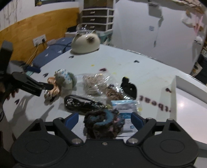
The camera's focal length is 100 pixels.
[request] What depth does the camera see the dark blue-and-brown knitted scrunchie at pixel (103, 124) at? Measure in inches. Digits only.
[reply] 7.1
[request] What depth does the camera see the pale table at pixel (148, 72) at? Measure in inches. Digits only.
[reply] 16.4
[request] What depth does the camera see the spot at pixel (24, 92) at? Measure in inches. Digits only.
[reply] 11.8
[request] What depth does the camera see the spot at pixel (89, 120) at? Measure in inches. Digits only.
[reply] 7.7
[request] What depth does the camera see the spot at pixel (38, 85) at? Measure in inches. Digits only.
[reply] 7.6
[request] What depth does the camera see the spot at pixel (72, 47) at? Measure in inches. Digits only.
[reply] 19.6
